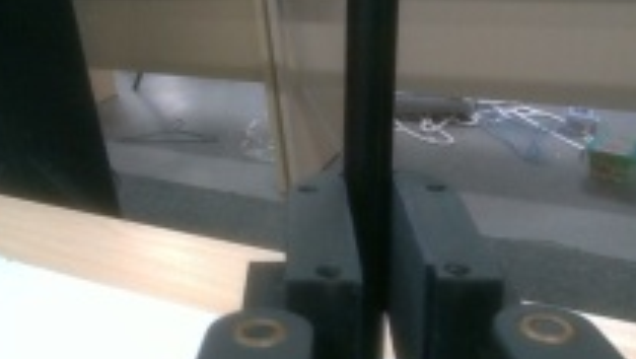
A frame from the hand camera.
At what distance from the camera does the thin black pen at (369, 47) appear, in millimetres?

95 mm

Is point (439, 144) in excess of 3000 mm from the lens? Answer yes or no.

no

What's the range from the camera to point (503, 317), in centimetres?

7.2 cm

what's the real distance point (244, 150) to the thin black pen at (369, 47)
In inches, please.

78.9 in

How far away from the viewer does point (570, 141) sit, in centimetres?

195.0 cm

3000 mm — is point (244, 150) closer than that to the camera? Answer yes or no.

yes

